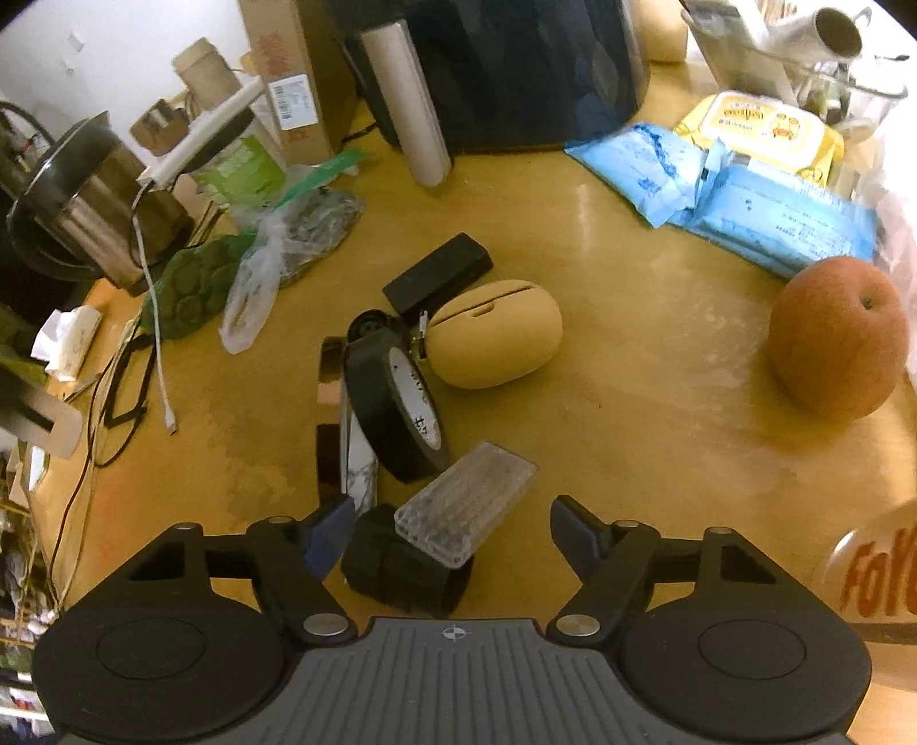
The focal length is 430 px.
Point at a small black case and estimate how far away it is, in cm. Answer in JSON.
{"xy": [459, 262], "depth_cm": 26.2}
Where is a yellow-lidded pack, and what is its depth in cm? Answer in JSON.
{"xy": [778, 143], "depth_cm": 20.0}
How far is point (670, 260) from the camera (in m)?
0.232
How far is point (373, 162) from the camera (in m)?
0.396
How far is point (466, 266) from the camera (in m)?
0.260
